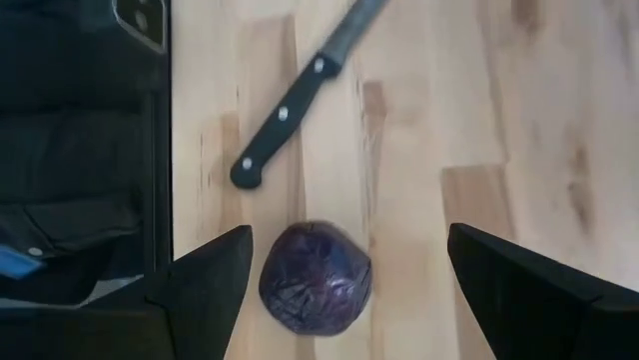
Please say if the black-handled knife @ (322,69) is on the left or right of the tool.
left
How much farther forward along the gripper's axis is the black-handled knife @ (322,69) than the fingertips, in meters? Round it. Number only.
0.13
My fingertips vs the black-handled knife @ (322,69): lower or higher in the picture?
lower
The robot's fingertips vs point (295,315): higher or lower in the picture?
higher
